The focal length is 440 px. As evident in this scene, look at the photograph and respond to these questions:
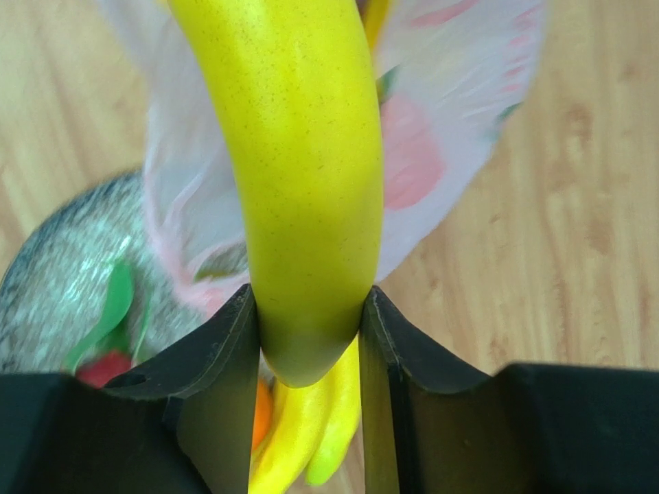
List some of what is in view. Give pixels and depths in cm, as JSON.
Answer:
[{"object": "yellow banana", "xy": [302, 155], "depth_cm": 9.3}]

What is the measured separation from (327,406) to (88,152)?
0.244 m

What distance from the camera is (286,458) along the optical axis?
30.7 cm

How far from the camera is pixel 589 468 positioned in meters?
0.031

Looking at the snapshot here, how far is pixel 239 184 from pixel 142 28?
26.3cm

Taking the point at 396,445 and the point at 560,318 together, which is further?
the point at 560,318

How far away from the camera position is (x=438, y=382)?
7.3cm

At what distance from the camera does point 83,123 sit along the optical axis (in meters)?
0.296

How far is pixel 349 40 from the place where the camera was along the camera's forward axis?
0.293ft

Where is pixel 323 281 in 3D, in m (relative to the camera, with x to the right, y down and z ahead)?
(-0.002, 0.009, 0.113)

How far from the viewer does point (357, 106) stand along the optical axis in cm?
9.5

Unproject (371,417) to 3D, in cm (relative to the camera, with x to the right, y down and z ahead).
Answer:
(0.9, 3.9, 10.1)

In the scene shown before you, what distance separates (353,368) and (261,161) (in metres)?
0.253

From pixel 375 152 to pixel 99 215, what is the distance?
0.259 metres

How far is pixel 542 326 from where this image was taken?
46.0cm

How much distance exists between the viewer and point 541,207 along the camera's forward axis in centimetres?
43.5

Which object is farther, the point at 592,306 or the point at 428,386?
the point at 592,306

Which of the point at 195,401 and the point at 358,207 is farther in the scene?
the point at 358,207
